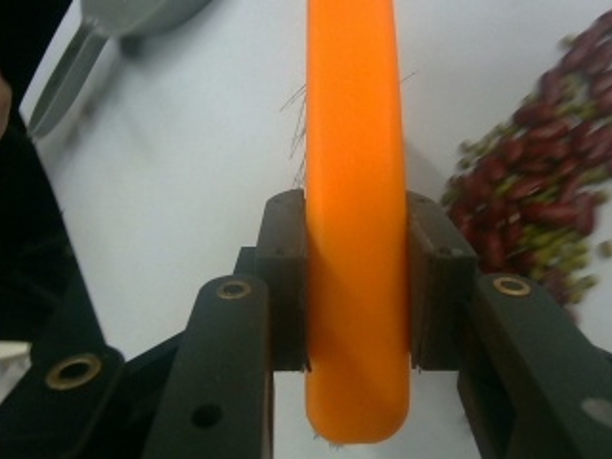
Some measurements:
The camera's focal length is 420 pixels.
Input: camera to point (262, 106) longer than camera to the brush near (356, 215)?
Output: Yes.
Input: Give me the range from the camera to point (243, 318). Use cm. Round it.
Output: 7cm.
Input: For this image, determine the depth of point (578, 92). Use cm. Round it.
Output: 15cm.
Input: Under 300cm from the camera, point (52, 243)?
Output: Yes.
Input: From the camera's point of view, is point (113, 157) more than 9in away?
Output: Yes.
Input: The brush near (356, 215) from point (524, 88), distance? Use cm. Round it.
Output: 11cm.
